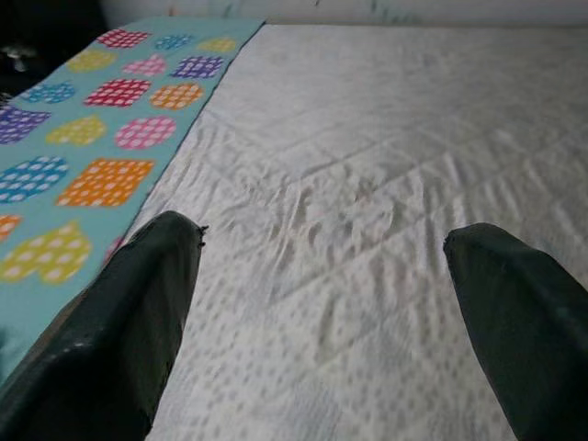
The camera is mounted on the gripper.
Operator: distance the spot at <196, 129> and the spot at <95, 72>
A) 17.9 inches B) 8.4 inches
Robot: A
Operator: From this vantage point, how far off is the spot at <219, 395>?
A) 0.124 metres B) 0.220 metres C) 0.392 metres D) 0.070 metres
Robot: C
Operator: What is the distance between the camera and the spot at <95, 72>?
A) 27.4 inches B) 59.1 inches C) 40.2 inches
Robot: C
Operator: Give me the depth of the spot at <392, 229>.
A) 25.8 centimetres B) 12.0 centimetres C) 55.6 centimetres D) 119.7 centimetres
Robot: C
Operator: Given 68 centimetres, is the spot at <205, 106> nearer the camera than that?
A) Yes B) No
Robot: B
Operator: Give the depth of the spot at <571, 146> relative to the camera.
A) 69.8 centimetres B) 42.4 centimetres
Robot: A
